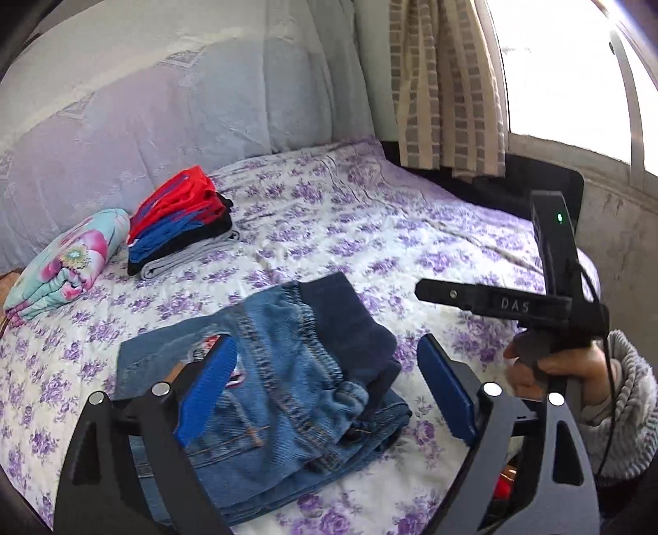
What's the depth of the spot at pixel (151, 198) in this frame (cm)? approx. 47.5 cm
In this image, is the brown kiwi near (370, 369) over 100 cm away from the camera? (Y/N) I don't see a brown kiwi.
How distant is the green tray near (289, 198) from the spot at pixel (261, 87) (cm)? This image doesn't seem to have a green tray in it.
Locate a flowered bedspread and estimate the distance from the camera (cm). (370, 231), 51.4 cm
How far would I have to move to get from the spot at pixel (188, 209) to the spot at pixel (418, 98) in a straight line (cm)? approx. 67.3 cm
